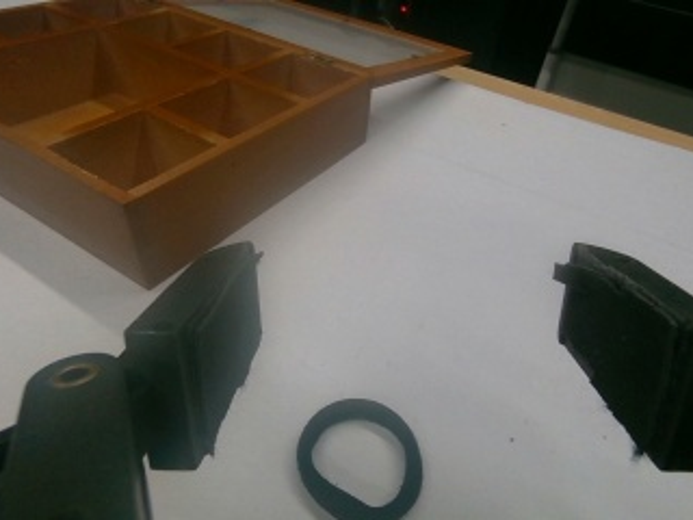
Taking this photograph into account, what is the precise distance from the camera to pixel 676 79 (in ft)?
4.517

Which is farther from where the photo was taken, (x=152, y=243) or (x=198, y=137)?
(x=198, y=137)

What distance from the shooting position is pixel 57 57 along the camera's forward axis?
0.331 meters

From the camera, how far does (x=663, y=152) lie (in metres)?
0.377

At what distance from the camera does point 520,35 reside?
4.973 feet

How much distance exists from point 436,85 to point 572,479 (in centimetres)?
36.8

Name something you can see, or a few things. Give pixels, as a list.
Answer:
- small black ring [358,456]

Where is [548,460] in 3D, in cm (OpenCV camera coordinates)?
(7.8, 7.7, 17.7)

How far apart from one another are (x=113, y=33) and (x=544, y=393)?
35.9cm

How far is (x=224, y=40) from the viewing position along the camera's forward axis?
0.360 metres

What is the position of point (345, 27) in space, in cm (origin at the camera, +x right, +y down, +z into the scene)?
(0.0, -24.9, 50.2)

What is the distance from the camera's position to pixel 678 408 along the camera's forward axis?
6.7cm

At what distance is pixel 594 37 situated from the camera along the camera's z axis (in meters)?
1.435

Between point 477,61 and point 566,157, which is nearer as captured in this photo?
point 566,157

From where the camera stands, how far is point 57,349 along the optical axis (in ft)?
0.660

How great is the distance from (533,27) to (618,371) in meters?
1.703

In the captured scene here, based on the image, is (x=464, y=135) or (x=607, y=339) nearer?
(x=607, y=339)

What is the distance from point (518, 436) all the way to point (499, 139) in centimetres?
25.5
